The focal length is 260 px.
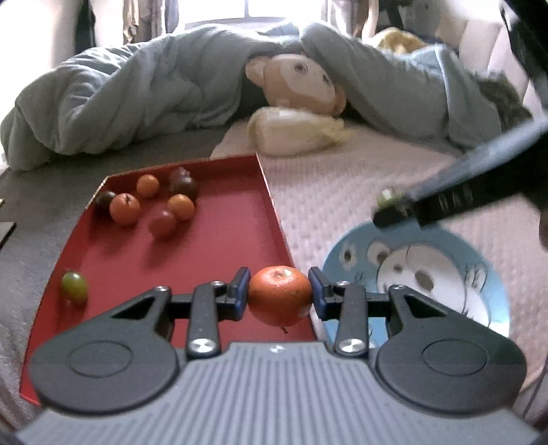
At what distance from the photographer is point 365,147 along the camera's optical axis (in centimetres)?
47.0

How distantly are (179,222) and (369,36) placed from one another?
170.0cm

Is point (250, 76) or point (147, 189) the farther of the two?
point (250, 76)

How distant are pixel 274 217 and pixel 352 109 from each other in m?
0.461

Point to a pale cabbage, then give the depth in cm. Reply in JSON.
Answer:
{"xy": [295, 134], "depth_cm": 40.6}

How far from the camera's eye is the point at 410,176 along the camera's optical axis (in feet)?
1.287

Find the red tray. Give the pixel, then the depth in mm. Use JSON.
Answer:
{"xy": [212, 246], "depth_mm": 259}

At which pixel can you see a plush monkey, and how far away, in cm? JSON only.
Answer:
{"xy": [298, 82], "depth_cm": 46.7}

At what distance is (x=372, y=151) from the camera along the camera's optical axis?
45.7 centimetres

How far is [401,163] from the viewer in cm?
43.0

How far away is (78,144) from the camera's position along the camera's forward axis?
37.1 cm

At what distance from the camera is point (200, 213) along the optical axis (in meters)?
0.303

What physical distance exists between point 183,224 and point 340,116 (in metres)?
0.488

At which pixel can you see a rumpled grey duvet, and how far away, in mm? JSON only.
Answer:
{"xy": [120, 103], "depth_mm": 391}

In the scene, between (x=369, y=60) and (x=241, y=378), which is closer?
(x=241, y=378)

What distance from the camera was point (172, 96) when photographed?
1.594 feet

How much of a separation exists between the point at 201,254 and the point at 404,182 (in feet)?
1.055

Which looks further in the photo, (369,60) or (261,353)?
(369,60)

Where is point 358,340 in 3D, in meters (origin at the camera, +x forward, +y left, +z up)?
(0.063, -0.023, -0.037)

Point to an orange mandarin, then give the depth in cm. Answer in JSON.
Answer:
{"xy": [279, 300], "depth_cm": 11.9}

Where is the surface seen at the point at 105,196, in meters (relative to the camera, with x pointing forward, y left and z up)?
(0.281, 0.228, 0.018)

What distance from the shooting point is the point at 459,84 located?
0.478 meters
